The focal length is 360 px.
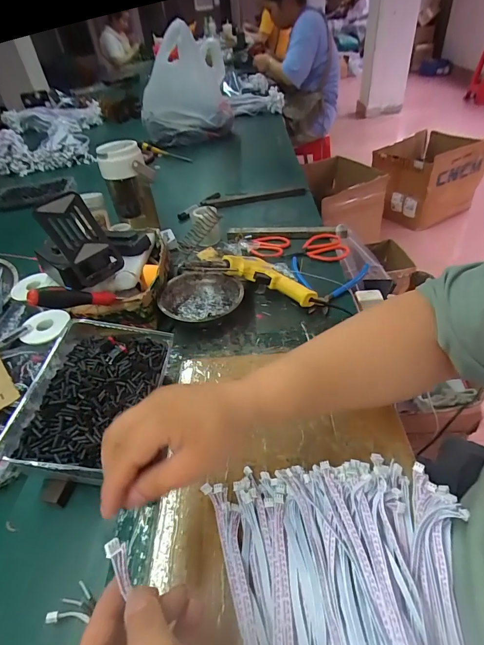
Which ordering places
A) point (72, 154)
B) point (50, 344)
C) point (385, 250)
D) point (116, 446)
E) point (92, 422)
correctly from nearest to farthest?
point (116, 446)
point (92, 422)
point (50, 344)
point (72, 154)
point (385, 250)

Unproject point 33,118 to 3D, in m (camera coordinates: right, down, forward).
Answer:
(-0.848, -0.829, 1.481)

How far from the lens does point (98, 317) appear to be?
20.65 inches

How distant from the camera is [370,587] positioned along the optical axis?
0.272 metres

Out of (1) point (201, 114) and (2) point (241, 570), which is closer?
(2) point (241, 570)

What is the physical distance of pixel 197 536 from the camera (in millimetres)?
337

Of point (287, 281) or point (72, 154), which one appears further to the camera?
point (72, 154)

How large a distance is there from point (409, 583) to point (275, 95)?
4.838 feet

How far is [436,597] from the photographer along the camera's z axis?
0.275 metres

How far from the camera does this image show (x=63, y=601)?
30.2 centimetres

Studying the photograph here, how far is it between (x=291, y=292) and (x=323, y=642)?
1.336ft

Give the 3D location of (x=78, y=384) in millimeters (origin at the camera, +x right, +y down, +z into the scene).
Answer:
(-184, 69, 406)

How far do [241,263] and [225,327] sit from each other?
0.350 feet

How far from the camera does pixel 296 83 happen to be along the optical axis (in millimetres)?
1664

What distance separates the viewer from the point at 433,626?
0.262 m

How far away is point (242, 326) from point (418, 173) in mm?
1788

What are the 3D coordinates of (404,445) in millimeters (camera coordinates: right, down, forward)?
(174, 132, 383)

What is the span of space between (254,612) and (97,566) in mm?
145

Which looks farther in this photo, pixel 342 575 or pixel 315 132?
pixel 315 132

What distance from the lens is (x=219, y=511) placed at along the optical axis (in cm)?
34.0

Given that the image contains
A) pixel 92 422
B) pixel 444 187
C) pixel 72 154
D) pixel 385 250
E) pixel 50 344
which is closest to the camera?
pixel 92 422

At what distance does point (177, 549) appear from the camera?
32.7 cm

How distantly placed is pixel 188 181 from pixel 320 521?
1076 mm
